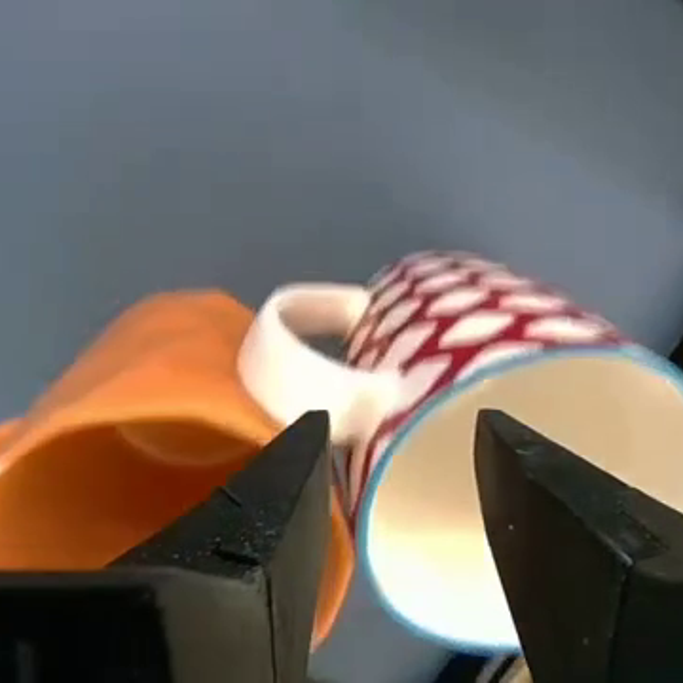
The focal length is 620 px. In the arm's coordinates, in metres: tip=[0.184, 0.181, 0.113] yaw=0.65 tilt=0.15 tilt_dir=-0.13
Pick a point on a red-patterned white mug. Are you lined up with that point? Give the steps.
Red-patterned white mug: pixel (602, 422)
Going straight down, the gripper lands at: (356, 239)
Error right in the picture ≈ 0.050 m
Error up in the picture ≈ -0.018 m
Picture right, in the arm's axes = (cos(yaw), sin(yaw)) = (cos(0.65), sin(0.65)) = (0.796, 0.605)
Picture up, in the arm's axes = (-sin(yaw), cos(yaw)) = (-0.605, 0.796)
Move = error right · picture right + error up · picture up = 0.050 · (0.796, 0.605) + (-0.018) · (-0.605, 0.796) = (0.051, 0.016) m
New position = tip + move = (0.184, 0.181) + (0.051, 0.016) = (0.235, 0.197) m
Distance to move = √(0.051² + 0.016²) = 0.053 m
Lined up (within 0.02 m)? 0.053 ≥ 0.02, so no
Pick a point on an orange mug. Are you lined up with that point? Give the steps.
Orange mug: pixel (116, 473)
Going straight down, the gripper lands at: (356, 239)
Error right in the picture ≈ -0.086 m
Error up in the picture ≈ -0.068 m
Picture right, in the arm's axes = (cos(yaw), sin(yaw)) = (cos(0.65), sin(0.65)) = (0.796, 0.605)
Picture up, in the arm's axes = (-sin(yaw), cos(yaw)) = (-0.605, 0.796)
Move = error right · picture right + error up · picture up = -0.086 · (0.796, 0.605) + (-0.068) · (-0.605, 0.796) = (-0.027, -0.106) m
New position = tip + move = (0.184, 0.181) + (-0.027, -0.106) = (0.157, 0.075) m
Distance to move = √((-0.027)² + (-0.106)²) = 0.109 m
Lined up (within 0.02 m)? 0.109 ≥ 0.02, so no
